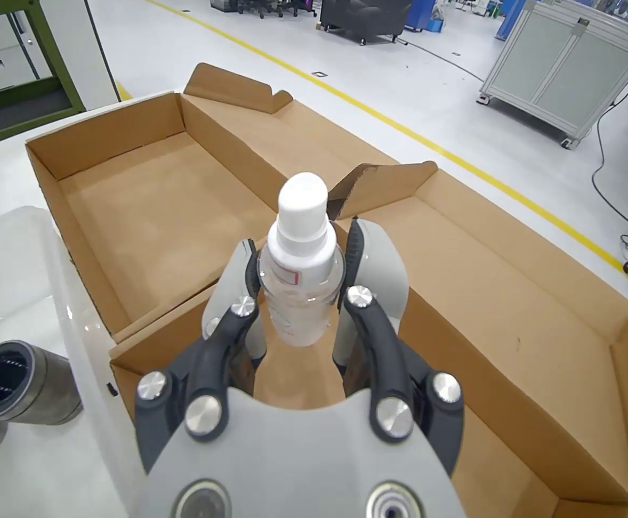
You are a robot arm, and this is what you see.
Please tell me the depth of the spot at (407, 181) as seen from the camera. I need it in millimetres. I'd say 344 millimetres.
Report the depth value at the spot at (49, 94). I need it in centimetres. It's roughly 74.3 centimetres from the lens.
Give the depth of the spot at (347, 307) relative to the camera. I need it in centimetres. Its depth is about 8.9 centimetres.
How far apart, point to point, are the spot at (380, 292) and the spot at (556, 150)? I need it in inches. My estimate is 115.4 inches.
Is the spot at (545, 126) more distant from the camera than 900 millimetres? Yep.
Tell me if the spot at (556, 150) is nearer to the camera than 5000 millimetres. Yep.
